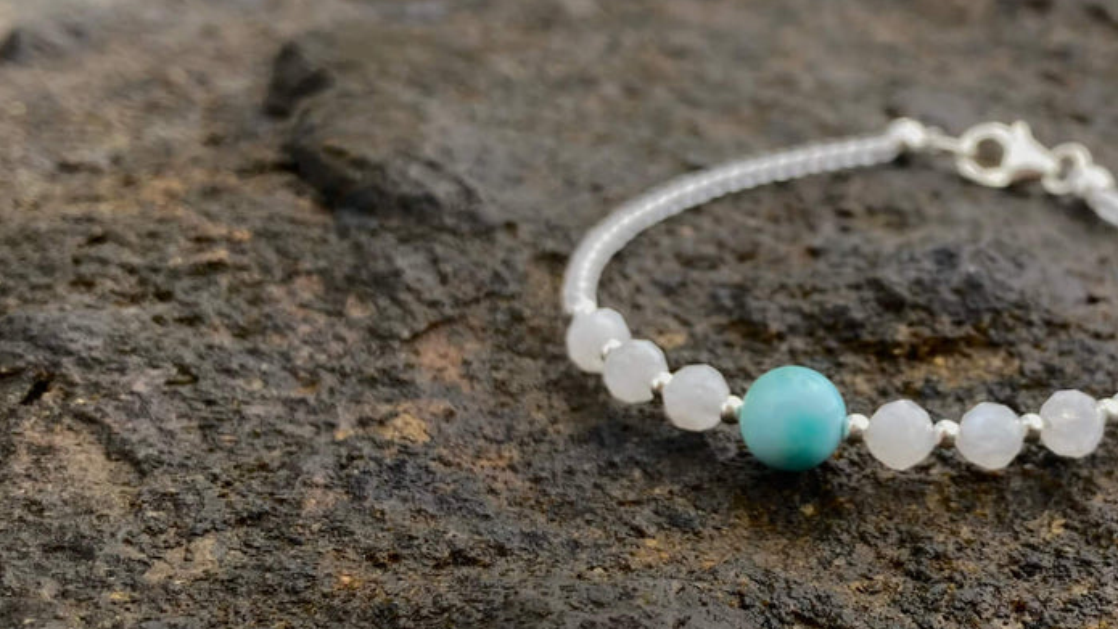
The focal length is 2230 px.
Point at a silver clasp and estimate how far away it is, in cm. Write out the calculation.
Location: (1023, 161)
Edge pixels: (948, 145), (1112, 177)
Size in the image = √((1112 - 948)² + (177 - 145)²) = 167 px
True size ≈ 1.9 cm
Depth = focal length × true size / size in the image = 2230 × 1.9 / 167 = 25.4 cm
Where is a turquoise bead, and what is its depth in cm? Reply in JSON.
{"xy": [793, 417], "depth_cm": 20.5}
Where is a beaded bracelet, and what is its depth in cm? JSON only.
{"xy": [901, 425], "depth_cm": 20.8}
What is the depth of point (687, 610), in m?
0.19
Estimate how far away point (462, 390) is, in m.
0.21
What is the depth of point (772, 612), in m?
0.19
